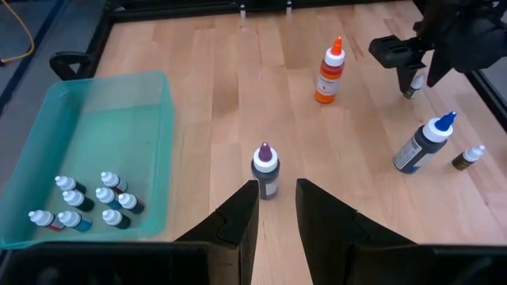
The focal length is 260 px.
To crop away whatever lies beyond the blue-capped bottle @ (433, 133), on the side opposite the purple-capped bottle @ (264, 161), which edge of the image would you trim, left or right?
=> right
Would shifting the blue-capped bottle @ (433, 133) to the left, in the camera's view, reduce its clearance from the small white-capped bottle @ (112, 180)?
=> yes
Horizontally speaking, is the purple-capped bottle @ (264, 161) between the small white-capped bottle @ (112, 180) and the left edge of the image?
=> no
